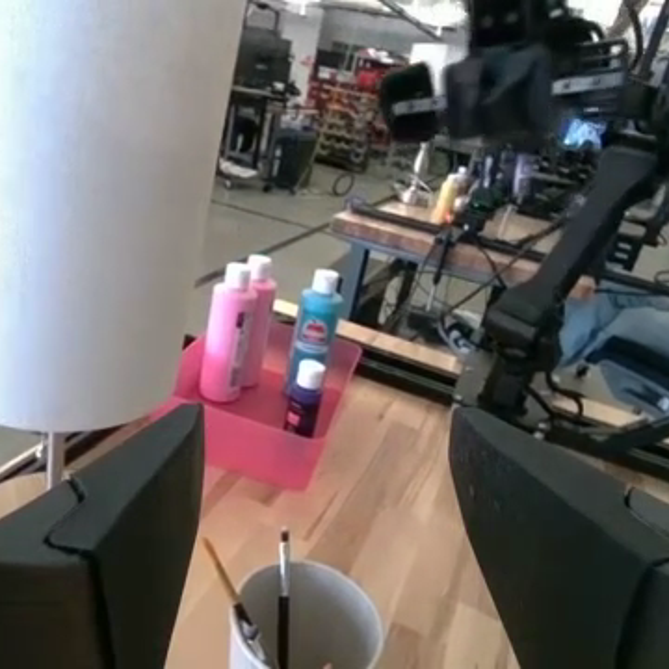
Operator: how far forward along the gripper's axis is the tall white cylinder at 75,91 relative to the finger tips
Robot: 188 millimeters along the approach axis.
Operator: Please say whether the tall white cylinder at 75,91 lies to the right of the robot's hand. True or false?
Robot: False
